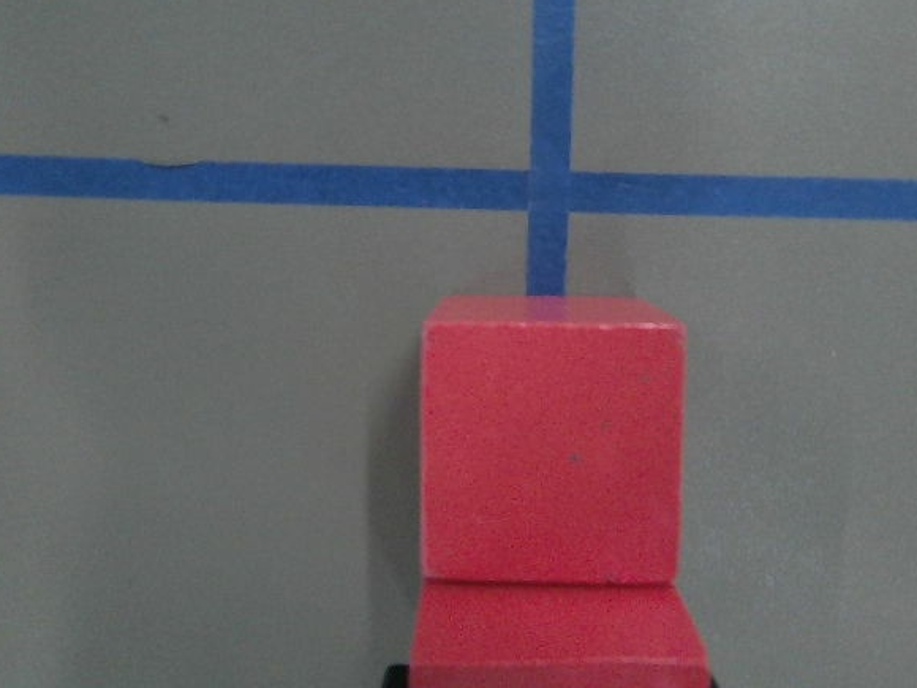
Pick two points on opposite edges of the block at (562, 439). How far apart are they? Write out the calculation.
Physical size: about 4.9 cm
Endpoints: (423, 438), (681, 441)
Size in the image = sqrt((681 - 423)^2 + (441 - 438)^2) = 258 px
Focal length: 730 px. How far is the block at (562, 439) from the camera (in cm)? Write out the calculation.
Distance = focal length * physical size / size in the image = 730 * 4.9 / 258 = 13.9 cm
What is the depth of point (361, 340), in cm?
18.8
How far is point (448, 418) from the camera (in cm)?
13.9
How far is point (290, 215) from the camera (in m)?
0.185
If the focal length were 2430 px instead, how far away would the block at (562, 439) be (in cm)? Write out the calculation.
Distance = focal length * physical size / size in the image = 2430 * 4.9 / 258 = 46.2 cm
